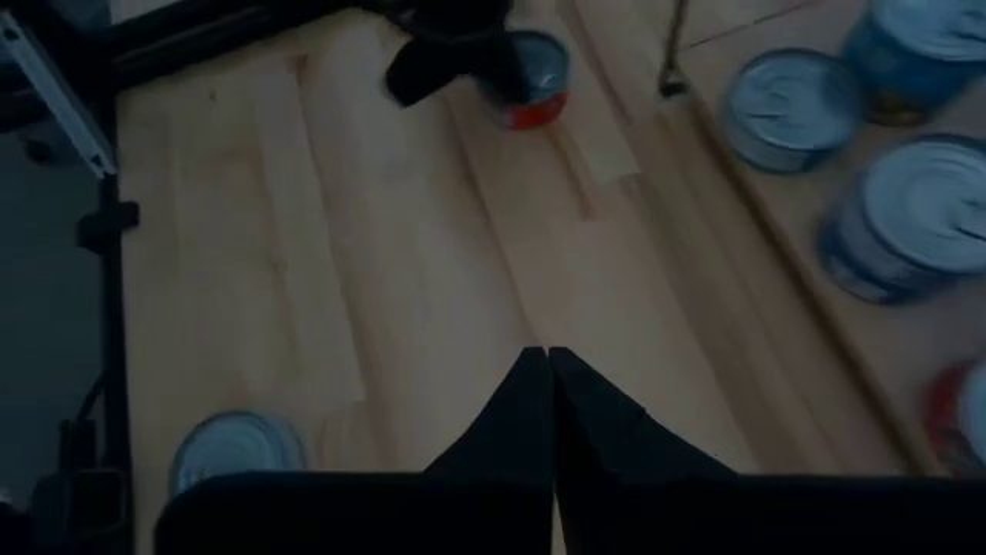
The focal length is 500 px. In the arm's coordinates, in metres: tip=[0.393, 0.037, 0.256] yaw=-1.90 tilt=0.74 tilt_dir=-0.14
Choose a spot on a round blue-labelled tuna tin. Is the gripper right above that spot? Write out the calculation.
Round blue-labelled tuna tin: at (902, 238)
Spot straight below the gripper: (572, 438)
Offset right in the image ≈ 0.189 m
Offset up in the image ≈ 0.099 m
Image right, in the arm's axes = (cos(yaw), sin(yaw)) = (cos(-1.90), sin(-1.90)) = (-0.323, -0.946)
Image up, in the arm's axes = (-sin(yaw), cos(yaw)) = (0.946, -0.323)
Move = offset right × image right + offset up × image up = 0.189 × (-0.323, -0.946) + 0.099 × (0.946, -0.323) = (0.033, -0.211) m
New position = tip + move = (0.393, 0.037) + (0.033, -0.211) = (0.426, -0.174) m
Length of the move = √(0.033² + (-0.211)²) = 0.214 m
Lined up (within 0.02 m)? 0.214 ≥ 0.02, so no
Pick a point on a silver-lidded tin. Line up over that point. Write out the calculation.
Silver-lidded tin: at (241, 441)
Spot straight below the gripper: (572, 438)
Offset right in the image ≈ -0.235 m
Offset up in the image ≈ -0.004 m
Image right, in the arm's axes = (cos(yaw), sin(yaw)) = (cos(-1.90), sin(-1.90)) = (-0.323, -0.946)
Image up, in the arm's axes = (-sin(yaw), cos(yaw)) = (0.946, -0.323)
Move = offset right × image right + offset up × image up = -0.235 × (-0.323, -0.946) + (-0.004) × (0.946, -0.323) = (0.072, 0.224) m
New position = tip + move = (0.393, 0.037) + (0.072, 0.224) = (0.465, 0.261) m
Length of the move = √(0.072² + 0.224²) = 0.235 m
Already lined up (within 0.02 m)? 0.235 ≥ 0.02, so no
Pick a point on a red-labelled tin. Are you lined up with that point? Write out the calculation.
Red-labelled tin: at (957, 393)
Spot straight below the gripper: (572, 438)
Offset right in the image ≈ 0.216 m
Offset up in the image ≈ 0.020 m
Image right, in the arm's axes = (cos(yaw), sin(yaw)) = (cos(-1.90), sin(-1.90)) = (-0.323, -0.946)
Image up, in the arm's axes = (-sin(yaw), cos(yaw)) = (0.946, -0.323)
Move = offset right × image right + offset up × image up = 0.216 × (-0.323, -0.946) + 0.020 × (0.946, -0.323) = (-0.051, -0.211) m
New position = tip + move = (0.393, 0.037) + (-0.051, -0.211) = (0.342, -0.174) m
Length of the move = √((-0.051)² + (-0.211)²) = 0.217 m
Lined up (within 0.02 m)? 0.217 ≥ 0.02, so no
